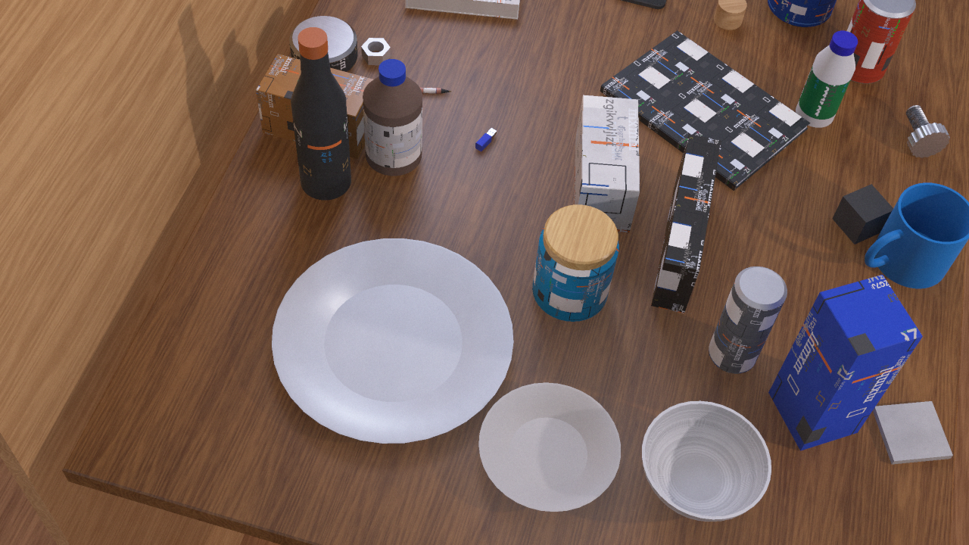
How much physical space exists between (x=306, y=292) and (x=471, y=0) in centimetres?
49.7

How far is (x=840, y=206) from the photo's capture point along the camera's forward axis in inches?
54.08

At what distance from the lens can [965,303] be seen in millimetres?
2415

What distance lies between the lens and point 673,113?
4.815 ft

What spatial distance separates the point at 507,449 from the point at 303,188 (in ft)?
1.34

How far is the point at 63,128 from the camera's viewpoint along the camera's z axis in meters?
1.07

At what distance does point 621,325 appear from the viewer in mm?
1296

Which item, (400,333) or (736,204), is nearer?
(400,333)

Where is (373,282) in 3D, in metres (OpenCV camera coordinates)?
(-0.124, 0.011, 1.304)

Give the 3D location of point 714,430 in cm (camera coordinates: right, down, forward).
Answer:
(23.6, 16.2, 120.3)

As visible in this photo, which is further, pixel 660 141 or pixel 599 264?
pixel 660 141

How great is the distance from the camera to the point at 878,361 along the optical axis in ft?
3.57

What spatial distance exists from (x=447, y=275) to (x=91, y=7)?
1.536 feet

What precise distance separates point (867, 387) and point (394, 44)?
74.9 cm

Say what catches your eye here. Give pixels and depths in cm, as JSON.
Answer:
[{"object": "book", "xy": [707, 106], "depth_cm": 147.7}, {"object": "can", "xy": [747, 319], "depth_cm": 117.9}]

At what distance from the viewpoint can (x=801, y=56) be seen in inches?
61.18

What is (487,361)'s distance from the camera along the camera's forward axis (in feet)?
4.09

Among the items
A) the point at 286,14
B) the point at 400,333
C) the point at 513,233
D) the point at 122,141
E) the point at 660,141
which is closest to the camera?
the point at 122,141
